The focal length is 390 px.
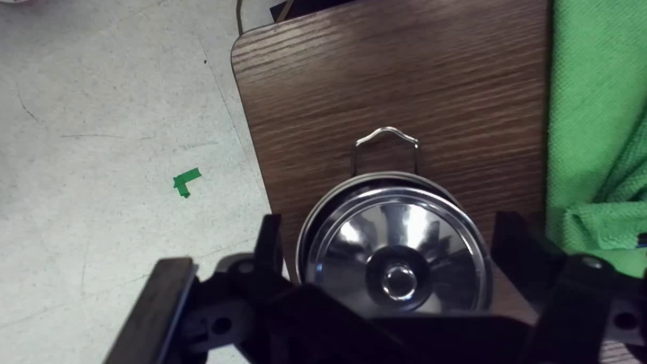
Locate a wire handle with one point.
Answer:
(388, 130)

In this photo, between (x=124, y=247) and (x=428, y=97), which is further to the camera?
(x=124, y=247)

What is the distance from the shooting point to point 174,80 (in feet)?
3.189

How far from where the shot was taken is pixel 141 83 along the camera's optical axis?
38.55 inches

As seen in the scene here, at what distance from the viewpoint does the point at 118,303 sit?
1.089 metres

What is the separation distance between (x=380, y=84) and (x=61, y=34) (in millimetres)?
1053

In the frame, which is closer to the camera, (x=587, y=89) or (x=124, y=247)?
(x=587, y=89)

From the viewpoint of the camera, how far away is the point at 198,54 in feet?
3.131

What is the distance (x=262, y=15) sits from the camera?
3.023ft

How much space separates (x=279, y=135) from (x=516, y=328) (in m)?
0.185

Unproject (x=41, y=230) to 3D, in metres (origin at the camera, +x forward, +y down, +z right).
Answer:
(1.073, 0.134, -0.778)

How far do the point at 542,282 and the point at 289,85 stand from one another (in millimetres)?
174

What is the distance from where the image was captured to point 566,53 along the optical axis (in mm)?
208

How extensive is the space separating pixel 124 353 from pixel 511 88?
0.747 feet

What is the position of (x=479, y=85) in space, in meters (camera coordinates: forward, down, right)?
(0.227, -0.056, 0.091)

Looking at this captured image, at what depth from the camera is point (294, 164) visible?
245 millimetres

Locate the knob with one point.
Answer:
[399,282]

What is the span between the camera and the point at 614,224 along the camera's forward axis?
0.202 metres

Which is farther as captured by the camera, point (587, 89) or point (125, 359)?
point (587, 89)
